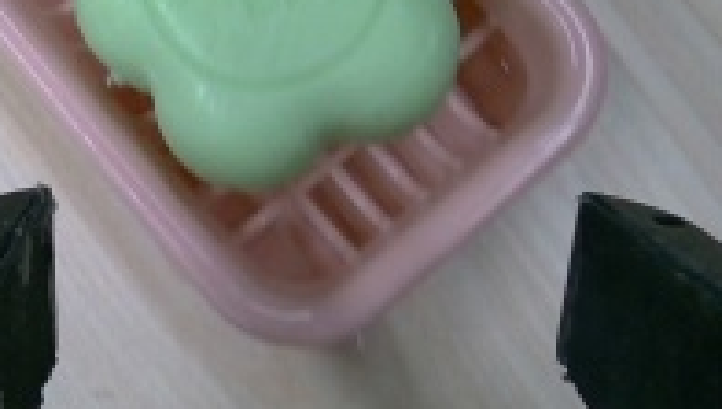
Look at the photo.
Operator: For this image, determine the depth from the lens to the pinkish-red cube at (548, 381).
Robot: I don't see a pinkish-red cube.
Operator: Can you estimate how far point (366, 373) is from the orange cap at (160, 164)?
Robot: I don't see any orange cap in this image.
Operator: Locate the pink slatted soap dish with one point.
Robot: (539, 53)
